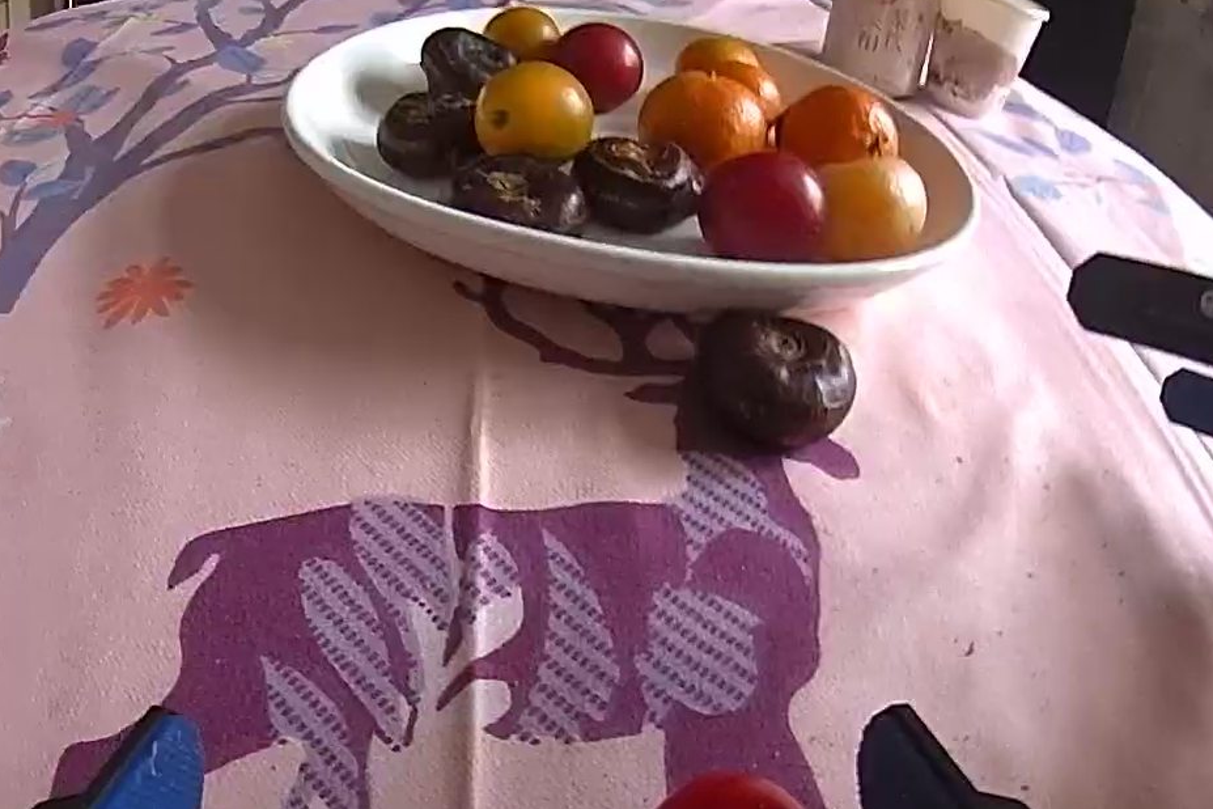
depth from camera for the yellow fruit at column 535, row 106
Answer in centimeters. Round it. 23 centimeters
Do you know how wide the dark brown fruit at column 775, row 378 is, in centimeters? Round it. 4 centimeters
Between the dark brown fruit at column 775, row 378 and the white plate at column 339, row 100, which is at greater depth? the white plate
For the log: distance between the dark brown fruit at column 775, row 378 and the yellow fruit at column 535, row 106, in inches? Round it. 5 inches
